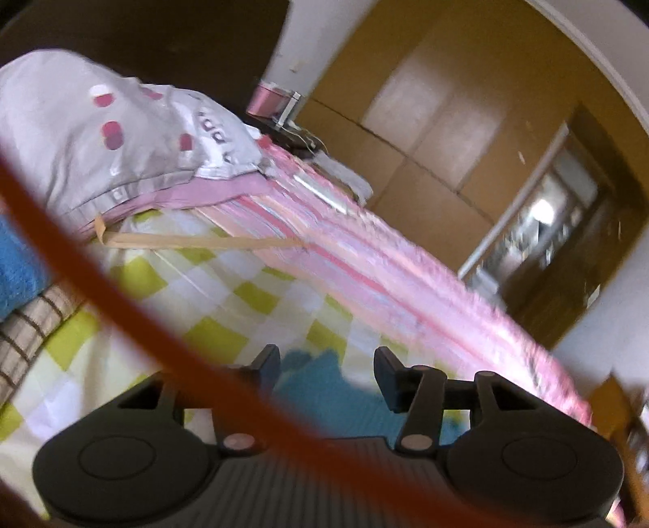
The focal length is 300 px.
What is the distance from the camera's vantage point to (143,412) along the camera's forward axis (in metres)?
0.063

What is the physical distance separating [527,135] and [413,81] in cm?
89.5

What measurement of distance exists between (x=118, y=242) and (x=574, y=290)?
2976mm

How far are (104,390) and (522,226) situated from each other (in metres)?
5.258

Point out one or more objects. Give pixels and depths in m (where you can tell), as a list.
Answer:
- orange cable [102, 284]
- striped cloth [24, 337]
- pink striped sheet [365, 260]: 0.707 m
- blue towel [16, 268]

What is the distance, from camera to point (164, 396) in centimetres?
7.3

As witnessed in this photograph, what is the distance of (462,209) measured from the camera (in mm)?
1941

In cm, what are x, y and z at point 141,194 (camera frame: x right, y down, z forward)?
(-24.6, -11.8, 34.0)

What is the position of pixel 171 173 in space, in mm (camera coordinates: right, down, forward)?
(-234, -166, 396)

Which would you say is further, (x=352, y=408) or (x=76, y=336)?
(x=352, y=408)

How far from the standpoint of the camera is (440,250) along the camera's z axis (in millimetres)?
2104

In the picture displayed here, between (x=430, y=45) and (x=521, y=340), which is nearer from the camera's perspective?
(x=521, y=340)

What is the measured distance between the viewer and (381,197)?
203.3 cm

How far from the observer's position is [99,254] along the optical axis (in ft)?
0.819

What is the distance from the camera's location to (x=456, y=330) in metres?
0.676

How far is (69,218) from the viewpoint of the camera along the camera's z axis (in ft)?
0.733

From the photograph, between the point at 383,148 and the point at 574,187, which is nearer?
the point at 383,148

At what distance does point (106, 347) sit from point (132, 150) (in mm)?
245
